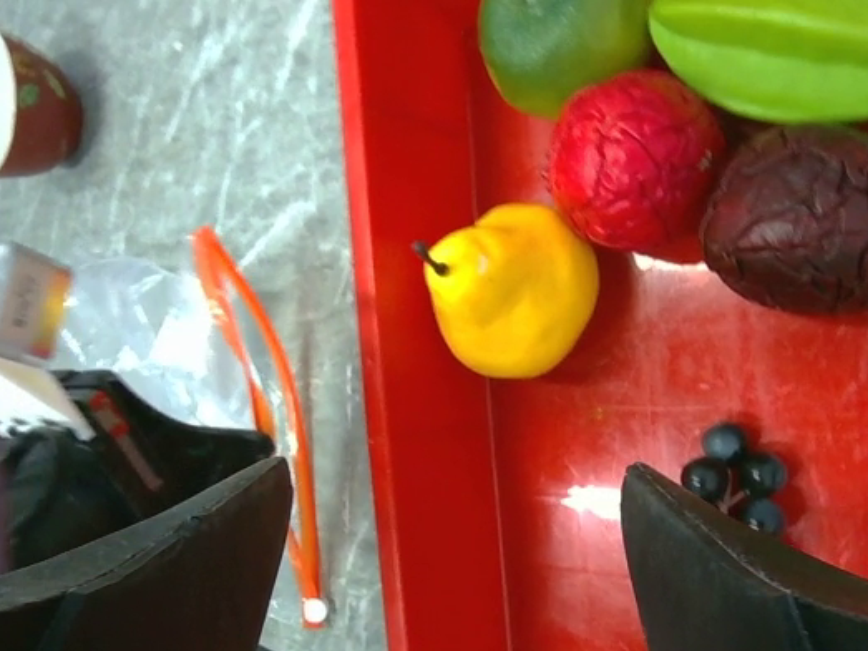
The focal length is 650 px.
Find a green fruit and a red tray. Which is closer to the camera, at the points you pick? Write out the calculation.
Green fruit: pixel (545, 48), depth ≈ 24.9 cm
Red tray: pixel (518, 648), depth ≈ 34.0 cm
Comparison: 24.9 < 34.0
Closer to the camera: green fruit
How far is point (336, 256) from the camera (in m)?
0.40
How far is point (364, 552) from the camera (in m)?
0.41
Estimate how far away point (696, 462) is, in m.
0.26
